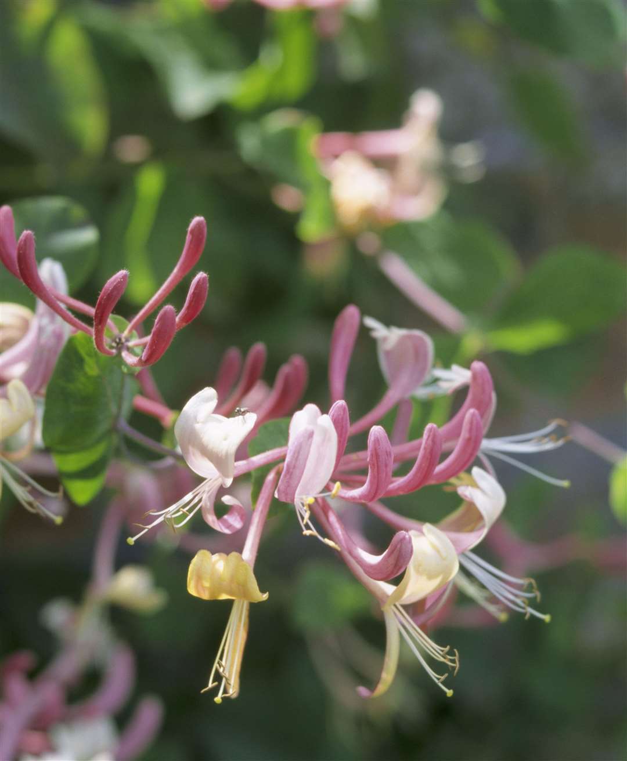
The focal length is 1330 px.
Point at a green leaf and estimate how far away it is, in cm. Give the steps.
Position in the image: (84, 415)
Endpoints: (78, 503), (88, 337)
Apparent span = sqrt((88 - 78)^2 + (503 - 337)^2) = 166 px
Real span: about 2.7 cm
Depth = focal length * real span / apparent span = 1330 * 2.7 / 166 = 21.6 cm
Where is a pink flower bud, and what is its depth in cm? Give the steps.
Position in the image: (178, 270)
Endpoints: (128, 333), (205, 223)
Apparent span = sqrt((205 - 128)^2 + (333 - 223)^2) = 134 px
Real span: about 2.0 cm
Depth = focal length * real span / apparent span = 1330 * 2.0 / 134 = 19.9 cm
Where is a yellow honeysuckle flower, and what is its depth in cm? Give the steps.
Position in the image: (222, 578)
Endpoints: (189, 568), (266, 592)
Apparent span = sqrt((266 - 189)^2 + (592 - 568)^2) = 81 px
Real span: about 1.1 cm
Depth = focal length * real span / apparent span = 1330 * 1.1 / 81 = 18.1 cm
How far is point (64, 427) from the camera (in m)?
0.213
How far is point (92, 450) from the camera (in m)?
0.220
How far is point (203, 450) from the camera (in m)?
0.187
